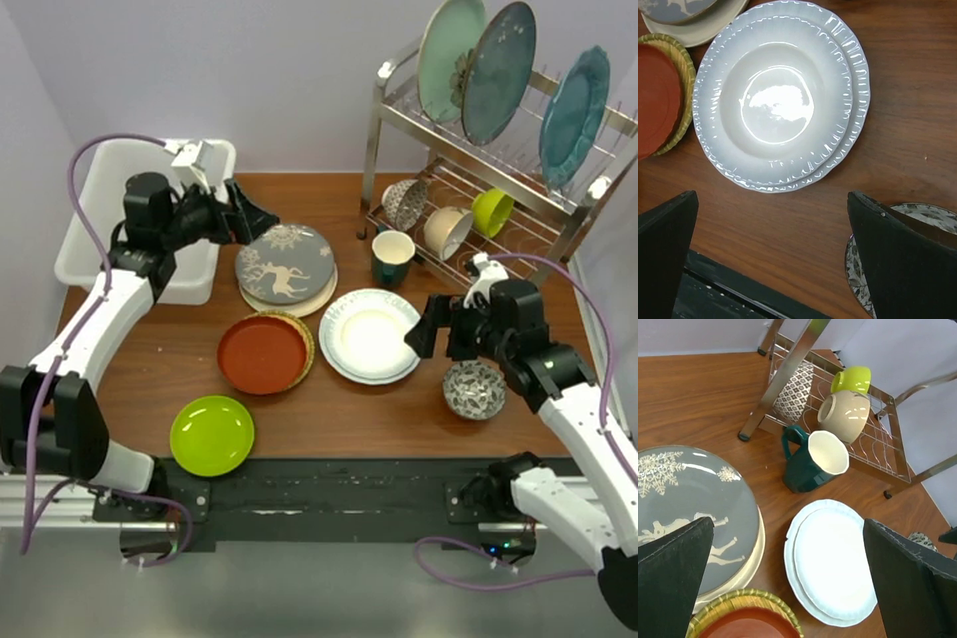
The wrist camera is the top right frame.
how much further does the gripper need to advance to be level with the white plate at (781, 100)
Use mm. Number only. -> 170
Must the end effector translate rightward to align with the white plate at (781, 100)? Answer yes or no. -> Yes
